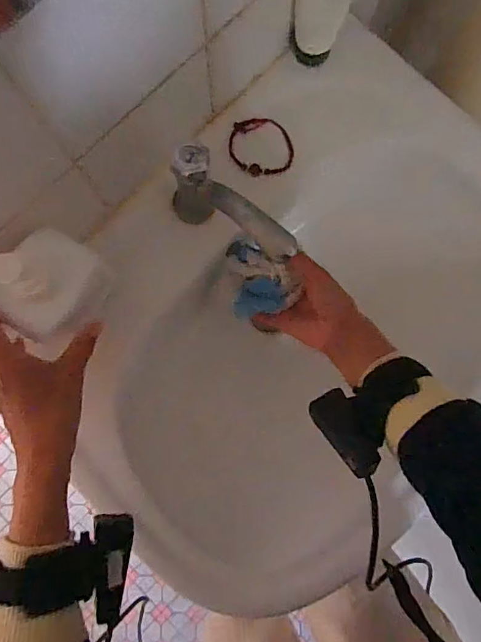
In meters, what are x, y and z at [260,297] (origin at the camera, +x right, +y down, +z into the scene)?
(0.021, -0.025, 0.500)

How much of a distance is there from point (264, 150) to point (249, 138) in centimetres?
2.1

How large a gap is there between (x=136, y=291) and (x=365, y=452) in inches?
11.02

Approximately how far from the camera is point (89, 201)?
1.529ft

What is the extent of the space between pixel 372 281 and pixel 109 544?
0.358 m

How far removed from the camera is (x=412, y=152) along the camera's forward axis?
50.2 cm

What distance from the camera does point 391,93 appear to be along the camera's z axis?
1.643ft

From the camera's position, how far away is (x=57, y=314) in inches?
14.46

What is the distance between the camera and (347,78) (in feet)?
1.690

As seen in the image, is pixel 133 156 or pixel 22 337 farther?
pixel 133 156

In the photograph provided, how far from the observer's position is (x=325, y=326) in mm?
452

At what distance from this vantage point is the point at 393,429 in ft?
1.229

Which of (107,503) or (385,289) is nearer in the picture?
(107,503)

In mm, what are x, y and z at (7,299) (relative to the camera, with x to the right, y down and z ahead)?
(-170, -16, 350)

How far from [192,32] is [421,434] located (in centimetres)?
35.6

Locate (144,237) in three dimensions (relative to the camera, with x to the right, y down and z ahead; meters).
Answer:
(-0.102, -0.088, 0.506)

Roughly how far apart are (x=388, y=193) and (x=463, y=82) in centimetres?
33.9

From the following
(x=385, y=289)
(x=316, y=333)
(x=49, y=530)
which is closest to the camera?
(x=49, y=530)

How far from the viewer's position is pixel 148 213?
50.1 centimetres

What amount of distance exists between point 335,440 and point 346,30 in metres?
0.419

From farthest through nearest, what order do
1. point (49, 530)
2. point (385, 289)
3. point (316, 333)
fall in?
point (385, 289) → point (316, 333) → point (49, 530)

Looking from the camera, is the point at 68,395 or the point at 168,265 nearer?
the point at 68,395

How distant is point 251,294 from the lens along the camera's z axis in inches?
19.82
